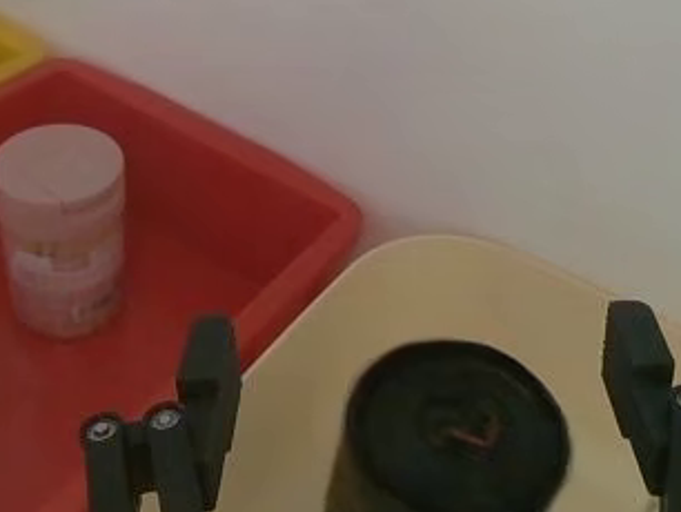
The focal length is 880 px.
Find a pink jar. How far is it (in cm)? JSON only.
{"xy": [58, 176], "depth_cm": 32.9}
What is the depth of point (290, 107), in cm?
37.7
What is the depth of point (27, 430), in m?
0.33
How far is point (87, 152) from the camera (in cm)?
34.2
